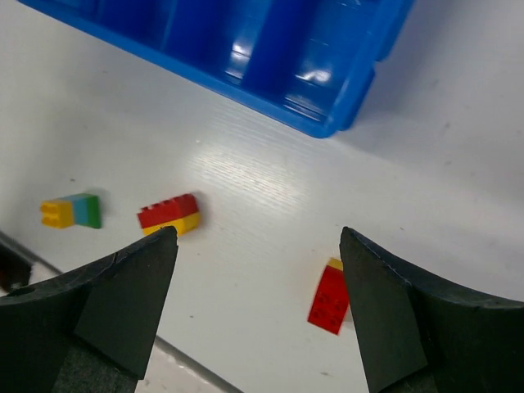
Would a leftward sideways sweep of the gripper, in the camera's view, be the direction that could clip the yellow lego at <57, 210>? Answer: yes
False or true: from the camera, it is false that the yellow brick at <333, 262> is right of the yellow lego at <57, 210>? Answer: false
